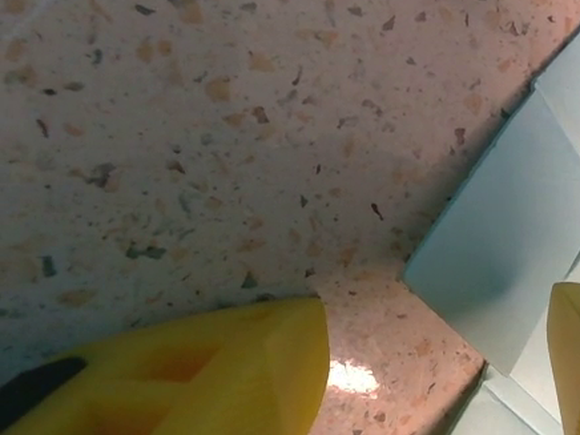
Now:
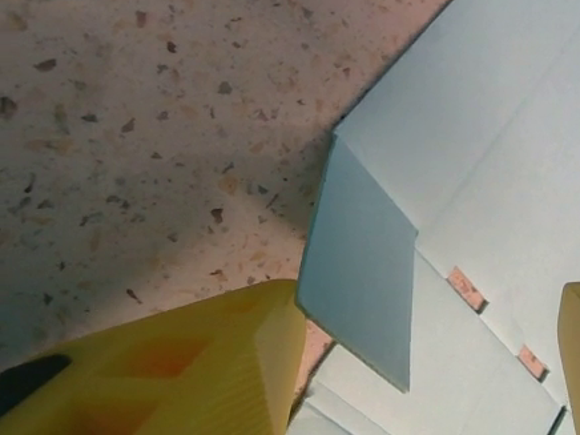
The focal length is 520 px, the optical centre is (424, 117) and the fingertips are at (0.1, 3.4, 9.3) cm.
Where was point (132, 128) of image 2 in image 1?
[392, 27]
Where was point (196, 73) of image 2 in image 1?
out of view
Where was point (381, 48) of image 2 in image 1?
out of view
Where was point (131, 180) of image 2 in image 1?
[386, 85]
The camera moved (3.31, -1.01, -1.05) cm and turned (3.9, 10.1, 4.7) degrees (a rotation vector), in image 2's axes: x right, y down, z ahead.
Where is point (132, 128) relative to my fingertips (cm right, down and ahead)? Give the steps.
In image 1: (392, 27)
Lens distortion: small
Corrected for the turn = (392, 27) rotated by (-3.9, -10.1, -4.7) degrees = (293, 68)
Parallax in x = 293 − 132 = 161 px
Pixels from centre = 293 − 424 = -131 px
Depth = (focal length × move right − pixels from centre × move ahead) / parallax = (520 × 3.31 − (-131) × (-1.05)) / 161 = (1721.2 − 137.55) / 161 = 1583.65 / 161 = 9.8 cm
Right of the camera = (x − centre x) × depth / focal length = (132 − 424) × 9.8 / 520 = -5.5 cm
Down from the camera = (y − centre y) × depth / focal length = (128 − 117) × 9.8 / 520 = 0.2 cm
Offset = (right, down, depth) − fingertips = (-5.5, 0.2, 9.8) − (0.1, 3.4, 9.3) = (-5.6, -3.2, 0.5) cm
Would closing now pinch that exact spot? no
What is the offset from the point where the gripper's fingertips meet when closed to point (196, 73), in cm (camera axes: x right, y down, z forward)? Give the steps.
In image 1: out of view, so can't triangulate
Depth by eye ≈ 10.3 cm
Right of the camera = (x − centre x) × depth / focal length = (196 − 424) × 10.3 / 520 = -4.5 cm
Down from the camera = (y − centre y) × depth / focal length = (73 − 117) × 10.3 / 520 = -0.9 cm
Offset = (right, down, depth) − fingertips = (-4.5, -0.9, 10.3) − (0.1, 3.4, 9.3) = (-4.6, -4.3, 1.0) cm
Would closing now pinch that exact spot? no
